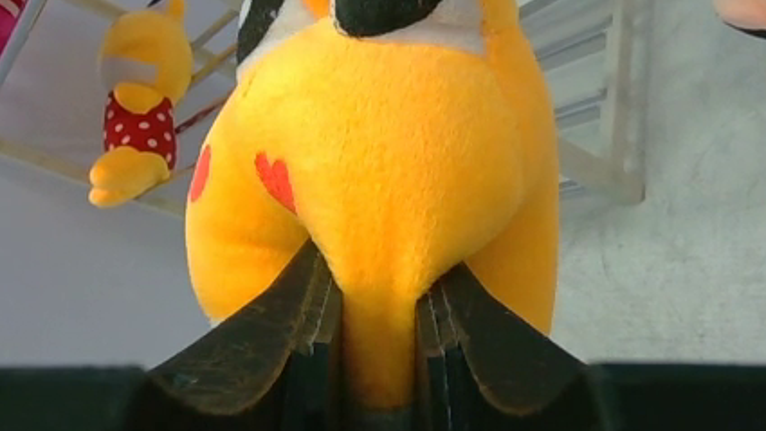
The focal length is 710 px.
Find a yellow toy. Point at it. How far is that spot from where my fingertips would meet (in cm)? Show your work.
Where the fingertips would meet: at (367, 242), depth ≈ 14.9 cm
Yellow toy: at (146, 55), depth ≈ 63.4 cm
Ahead = object depth - fingertip depth = 63.4 - 14.9 = 48.5 cm
Right of the fingertips ≈ -20.7 cm
Down from the fingertips ≈ -10.6 cm
Straight-line distance = √(ahead² + right² + down²) = √(48.5² + (-20.7)² + (-10.6)²) = 53.8 cm
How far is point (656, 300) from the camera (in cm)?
40.7
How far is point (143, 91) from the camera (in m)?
0.631
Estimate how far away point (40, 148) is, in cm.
68.0
